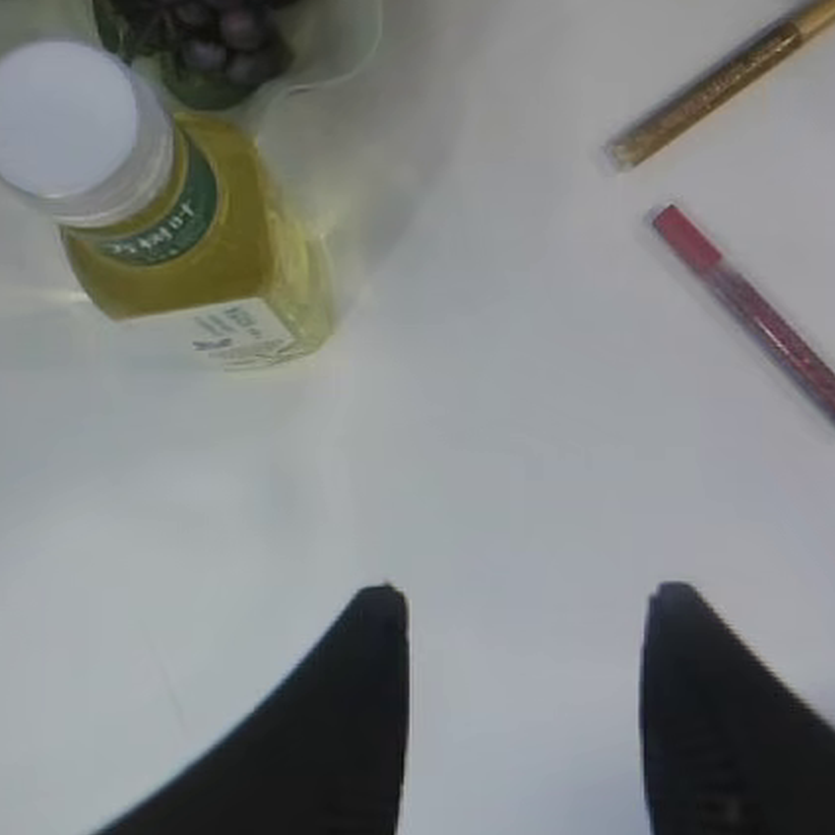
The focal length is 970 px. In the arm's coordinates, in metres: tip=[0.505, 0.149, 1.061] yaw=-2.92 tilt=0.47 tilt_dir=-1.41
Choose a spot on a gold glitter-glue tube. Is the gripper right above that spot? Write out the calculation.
Gold glitter-glue tube: pixel (810, 20)
Going straight down, the gripper lands at: (493, 539)
Offset right in the picture ≈ 0.137 m
Offset up in the picture ≈ 0.231 m
Picture right, in the arm's axes = (cos(yaw), sin(yaw)) = (cos(-2.92), sin(-2.92)) = (-0.976, -0.220)
Picture up, in the arm's axes = (-sin(yaw), cos(yaw)) = (0.220, -0.976)
Move = offset right × picture right + offset up × picture up = 0.137 × (-0.976, -0.220) + 0.231 × (0.220, -0.976) = (-0.083, -0.256) m
Target = tip + move = (0.505, 0.149) + (-0.083, -0.256) = (0.422, -0.107) m
Distance to move = √((-0.083)² + (-0.256)²) = 0.269 m
Lined up (within 0.02 m)? 0.269 ≥ 0.02, so no
